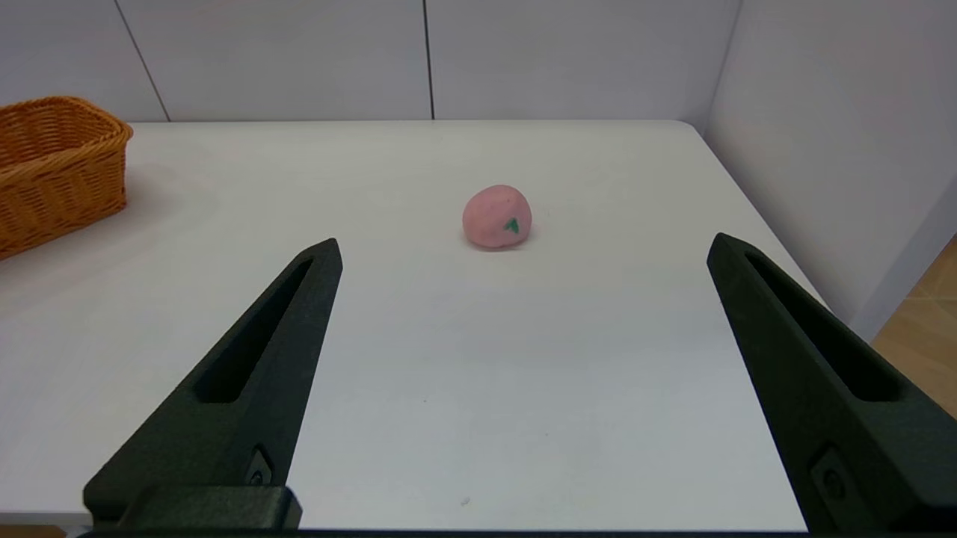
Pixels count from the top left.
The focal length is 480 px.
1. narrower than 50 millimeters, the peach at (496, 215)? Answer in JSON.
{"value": false}
